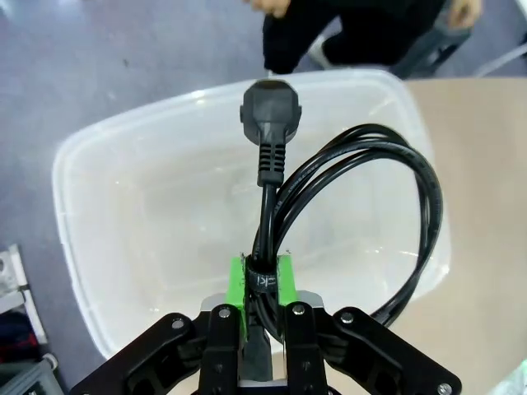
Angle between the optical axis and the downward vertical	7 deg
